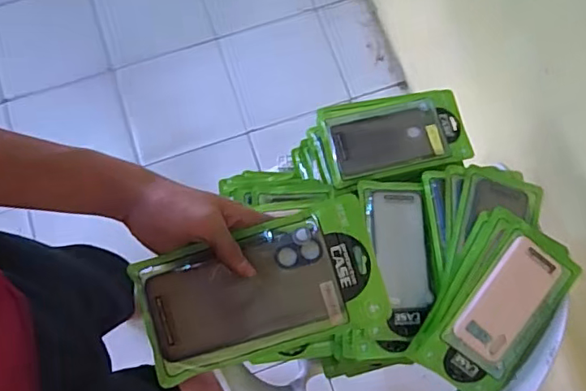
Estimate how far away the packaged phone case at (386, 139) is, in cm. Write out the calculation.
Opposite edges: (323, 152), (462, 120)
True size: about 20.8 cm
Size in pixels = sqrt((462 - 323)^2 + (152 - 120)^2) = 143 px
Focal length: about 530 px
Distance from the camera = focal length * true size / size in pixels = 530 * 20.8 / 143 = 77.1 cm
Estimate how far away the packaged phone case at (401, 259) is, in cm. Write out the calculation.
Opposite edges: (389, 182), (407, 337)
True size: about 21.0 cm
Size in pixels = sqrt((407 - 389)^2 + (337 - 182)^2) = 156 px
Distance from the camera = focal length * true size / size in pixels = 530 * 21.0 / 156 = 71.3 cm
